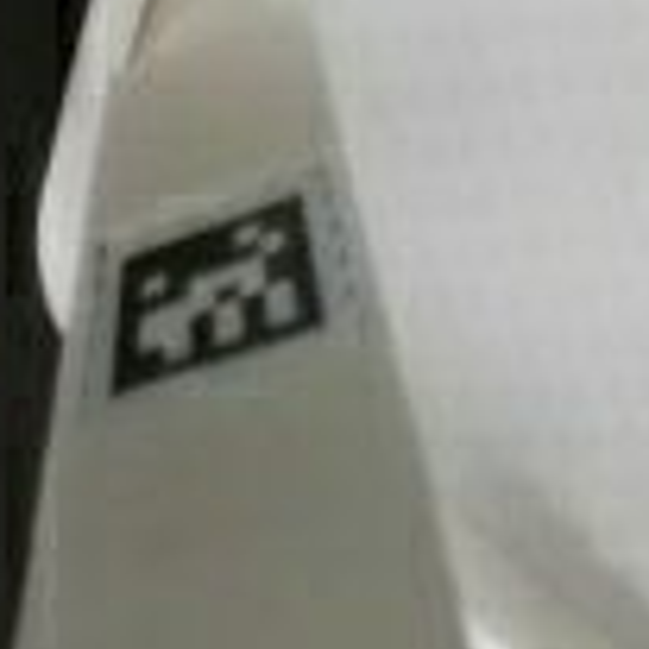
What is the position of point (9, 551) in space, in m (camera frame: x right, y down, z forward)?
(-0.064, 0.026, 0.197)

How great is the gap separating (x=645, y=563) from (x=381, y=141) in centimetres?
7.6

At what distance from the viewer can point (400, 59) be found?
182 mm

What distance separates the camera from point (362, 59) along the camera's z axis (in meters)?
0.181

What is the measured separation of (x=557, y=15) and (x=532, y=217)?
0.85 inches

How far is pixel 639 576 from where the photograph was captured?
21.2cm

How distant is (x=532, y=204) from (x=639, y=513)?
4.5 centimetres

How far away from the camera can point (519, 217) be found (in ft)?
0.628

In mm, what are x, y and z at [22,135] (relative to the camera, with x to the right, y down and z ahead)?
(-56, -20, 179)

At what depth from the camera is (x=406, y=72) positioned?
0.599 ft

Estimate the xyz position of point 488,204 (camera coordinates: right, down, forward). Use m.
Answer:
(0.030, -0.013, 0.190)

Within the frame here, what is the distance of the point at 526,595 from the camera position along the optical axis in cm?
20.9

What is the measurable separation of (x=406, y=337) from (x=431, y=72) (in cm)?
3.0

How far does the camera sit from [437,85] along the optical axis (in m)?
0.184

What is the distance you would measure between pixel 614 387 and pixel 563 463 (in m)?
0.013

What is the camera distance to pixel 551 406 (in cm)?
20.1

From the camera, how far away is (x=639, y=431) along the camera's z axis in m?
0.204
